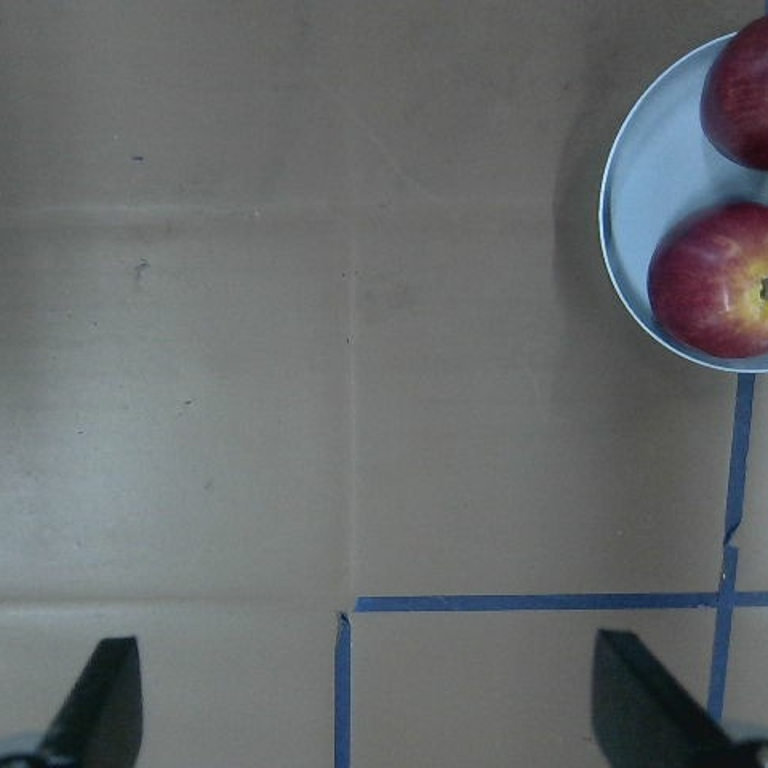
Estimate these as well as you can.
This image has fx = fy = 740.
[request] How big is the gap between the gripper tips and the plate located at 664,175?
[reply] 35.7 cm
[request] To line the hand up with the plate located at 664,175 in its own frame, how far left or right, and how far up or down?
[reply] right: 18.3 cm and up: 14.8 cm
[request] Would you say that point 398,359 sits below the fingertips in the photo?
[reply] no
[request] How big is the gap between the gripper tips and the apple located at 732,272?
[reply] 29.8 cm
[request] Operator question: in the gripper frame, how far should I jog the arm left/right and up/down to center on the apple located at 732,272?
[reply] right: 19.1 cm and up: 9.2 cm
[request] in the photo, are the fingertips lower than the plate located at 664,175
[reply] yes
